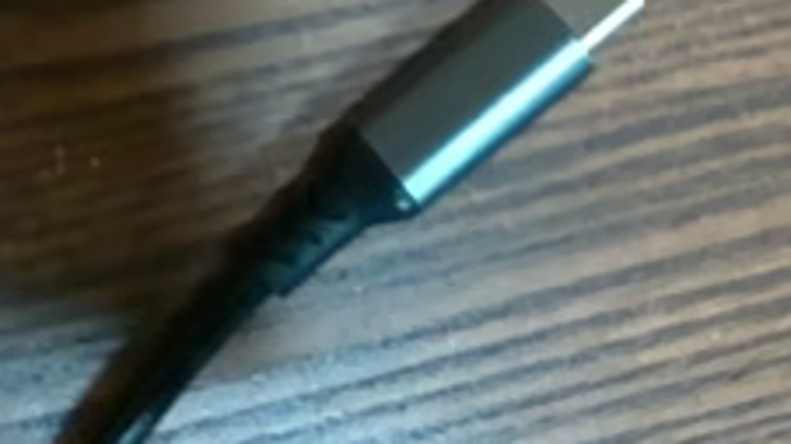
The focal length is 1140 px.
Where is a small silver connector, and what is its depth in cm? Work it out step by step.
Pixel: (498, 64)
Endpoints: (460, 22), (535, 114)
Size in the image = sqrt((535 - 460)^2 + (114 - 22)^2) = 119 px
Actual size ≈ 1.1 cm
Depth = focal length * actual size / size in the image = 1140 * 1.1 / 119 = 10.5 cm
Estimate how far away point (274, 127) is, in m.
0.107
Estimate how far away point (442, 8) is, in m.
0.107
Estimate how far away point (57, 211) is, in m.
0.105
